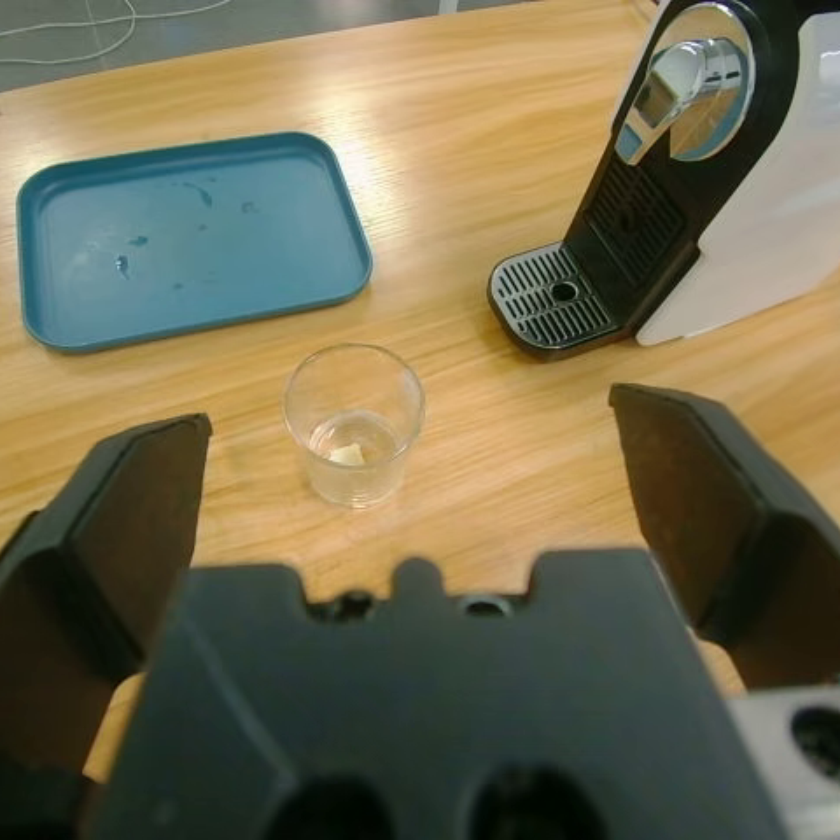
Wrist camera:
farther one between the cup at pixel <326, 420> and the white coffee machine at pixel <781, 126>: the cup
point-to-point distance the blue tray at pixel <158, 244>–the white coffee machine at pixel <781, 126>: 38.3 centimetres
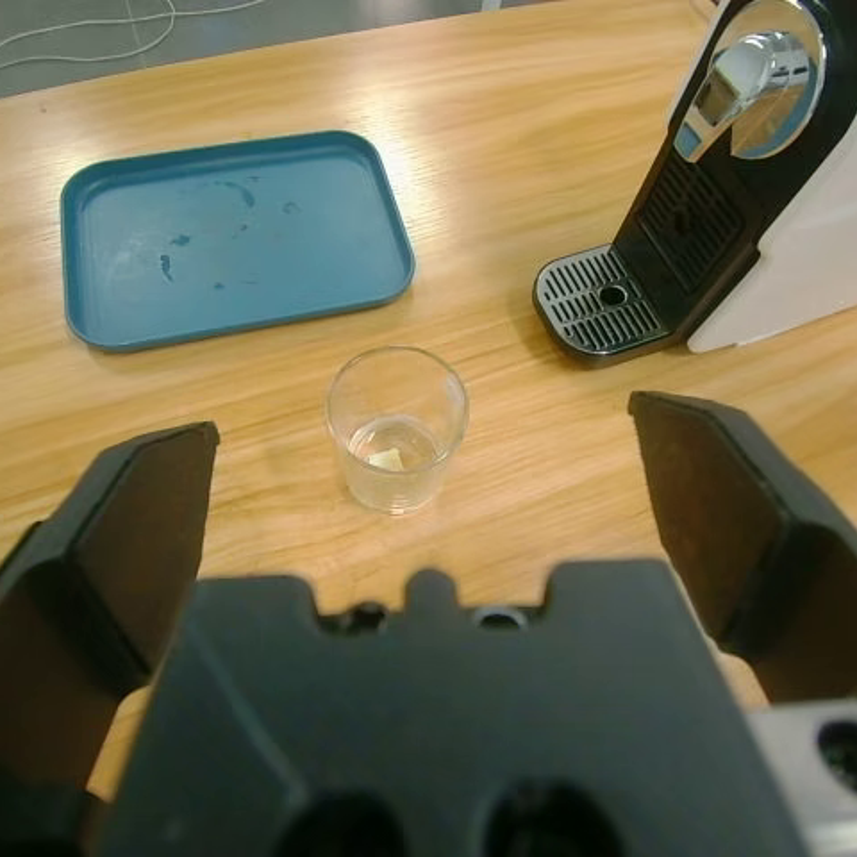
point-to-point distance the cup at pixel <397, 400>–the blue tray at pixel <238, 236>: 17.9 centimetres
